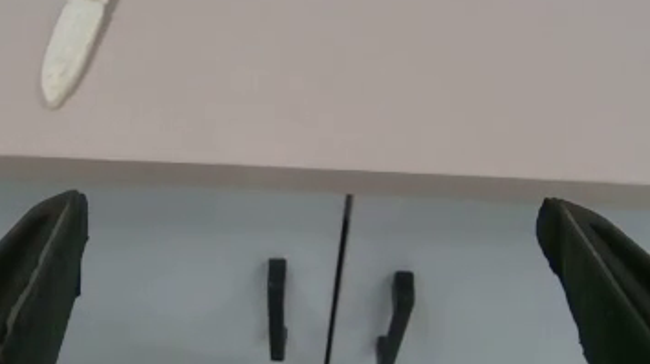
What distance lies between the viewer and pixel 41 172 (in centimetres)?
32.4

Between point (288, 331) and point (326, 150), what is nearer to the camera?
point (326, 150)

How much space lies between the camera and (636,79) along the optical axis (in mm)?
384

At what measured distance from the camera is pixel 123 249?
15.12 inches

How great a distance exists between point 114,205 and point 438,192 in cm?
19.0

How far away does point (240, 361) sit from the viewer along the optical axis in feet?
1.626

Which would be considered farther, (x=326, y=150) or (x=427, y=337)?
(x=427, y=337)

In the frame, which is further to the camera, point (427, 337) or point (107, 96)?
point (427, 337)

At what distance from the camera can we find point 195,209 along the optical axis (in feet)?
1.173

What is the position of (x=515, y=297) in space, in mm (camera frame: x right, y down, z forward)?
(126, 78, 410)

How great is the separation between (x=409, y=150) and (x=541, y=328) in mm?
192

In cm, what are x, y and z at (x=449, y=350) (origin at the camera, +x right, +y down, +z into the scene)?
(9.5, 13.1, 46.5)

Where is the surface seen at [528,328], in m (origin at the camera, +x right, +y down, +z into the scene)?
(0.144, 0.105, 0.435)

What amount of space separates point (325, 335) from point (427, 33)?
0.761 ft

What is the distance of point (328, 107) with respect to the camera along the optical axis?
0.356 metres

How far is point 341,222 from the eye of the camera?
363 mm

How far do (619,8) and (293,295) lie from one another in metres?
0.301

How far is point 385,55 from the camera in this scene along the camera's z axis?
1.289 ft

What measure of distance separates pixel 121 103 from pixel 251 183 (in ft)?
0.315

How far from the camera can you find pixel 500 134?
0.344m

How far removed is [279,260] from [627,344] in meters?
0.304
